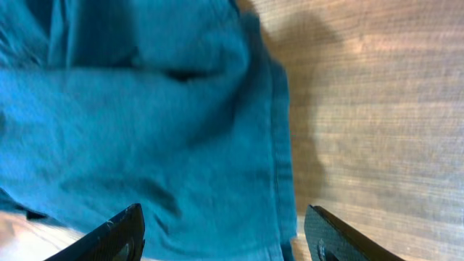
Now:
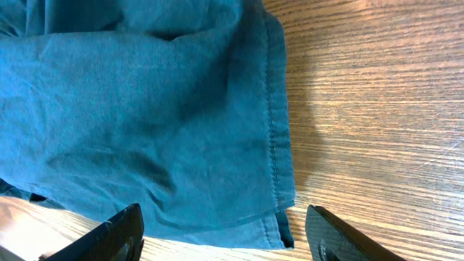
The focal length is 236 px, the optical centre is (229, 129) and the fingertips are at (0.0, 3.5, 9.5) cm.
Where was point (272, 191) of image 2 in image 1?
[275, 220]
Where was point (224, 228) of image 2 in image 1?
[228, 255]
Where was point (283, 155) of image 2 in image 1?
[285, 186]
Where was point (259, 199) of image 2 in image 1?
[262, 228]
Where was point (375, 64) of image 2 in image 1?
[372, 101]
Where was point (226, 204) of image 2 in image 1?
[229, 231]
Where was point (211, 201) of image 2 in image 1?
[215, 228]
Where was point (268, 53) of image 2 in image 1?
[273, 94]
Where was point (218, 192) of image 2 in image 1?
[222, 219]
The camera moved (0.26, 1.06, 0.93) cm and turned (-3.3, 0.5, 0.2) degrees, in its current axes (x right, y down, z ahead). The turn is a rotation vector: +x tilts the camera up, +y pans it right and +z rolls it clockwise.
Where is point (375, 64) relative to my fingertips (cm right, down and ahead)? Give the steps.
In image 1: (372, 101)
Lens distortion: small
Without the rotation = (372, 101) rotated by (3.3, -0.5, -0.2) degrees = (370, 87)
Shift in y = 87 − 64 = 23 px
Pixels from centre = 87 − 129 = -42 px
Depth = (focal length × move down − pixels from centre × move ahead) / shift = (236 × 1.06 − (-42) × 0.93) / 23 = (250.16 − (-39.06)) / 23 = 289.22 / 23 = 12.6 cm
Right of the camera ≈ 7.9 cm
Down from the camera ≈ -3.6 cm
From the fingertips = (right, down, depth) − fingertips = (7.9, -3.6, 12.6) − (0.0, 3.5, 9.5) = (7.9, -7.1, 3.1) cm
Is that point where the fingertips would close? no
